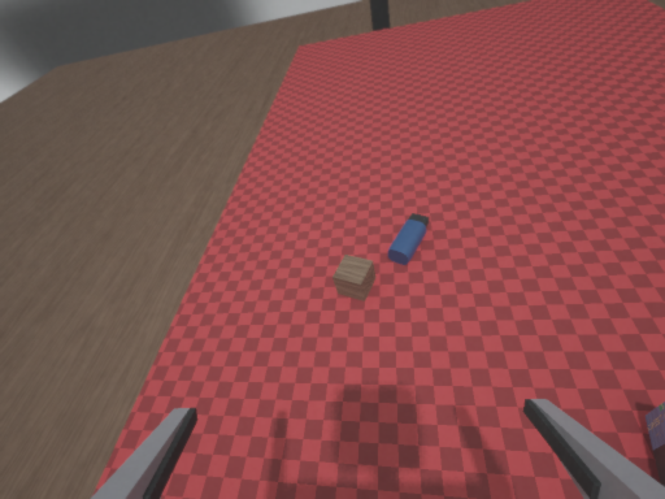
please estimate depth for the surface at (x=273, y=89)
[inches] around 99.7 inches
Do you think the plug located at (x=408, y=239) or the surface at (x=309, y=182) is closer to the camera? the plug located at (x=408, y=239)
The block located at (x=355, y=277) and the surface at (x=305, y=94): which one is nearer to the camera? the block located at (x=355, y=277)
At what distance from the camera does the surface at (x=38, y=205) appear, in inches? around 80.3 inches
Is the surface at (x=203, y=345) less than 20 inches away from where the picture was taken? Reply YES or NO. YES
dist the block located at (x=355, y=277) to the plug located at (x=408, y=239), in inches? around 2.6 inches
